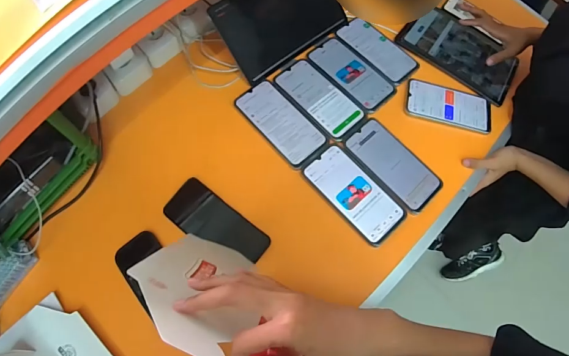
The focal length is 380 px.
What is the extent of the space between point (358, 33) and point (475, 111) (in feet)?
0.894

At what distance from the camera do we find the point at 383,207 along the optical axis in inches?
22.34

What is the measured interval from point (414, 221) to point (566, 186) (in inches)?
10.90

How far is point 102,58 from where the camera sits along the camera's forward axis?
0.345 m

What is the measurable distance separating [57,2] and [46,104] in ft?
0.404

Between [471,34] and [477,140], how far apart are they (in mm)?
265

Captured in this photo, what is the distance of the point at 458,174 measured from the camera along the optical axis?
58.3cm

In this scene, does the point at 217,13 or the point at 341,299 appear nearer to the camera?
the point at 341,299

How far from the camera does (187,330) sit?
260mm

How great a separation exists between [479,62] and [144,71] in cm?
66.4

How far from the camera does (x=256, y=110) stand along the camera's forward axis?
628 millimetres

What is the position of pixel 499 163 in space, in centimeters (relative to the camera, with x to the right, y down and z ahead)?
(37.5, -2.0, 57.8)

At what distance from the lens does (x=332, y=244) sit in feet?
1.802

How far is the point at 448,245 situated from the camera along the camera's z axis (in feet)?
4.039

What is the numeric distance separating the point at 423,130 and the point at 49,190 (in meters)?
0.638

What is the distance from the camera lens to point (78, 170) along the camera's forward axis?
556mm

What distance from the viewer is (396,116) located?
0.622 m

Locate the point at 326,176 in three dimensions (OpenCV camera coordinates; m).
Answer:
(0.066, -0.003, 0.587)

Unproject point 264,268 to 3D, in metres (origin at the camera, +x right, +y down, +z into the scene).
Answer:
(-0.030, 0.133, 0.539)

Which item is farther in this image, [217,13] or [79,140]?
[217,13]
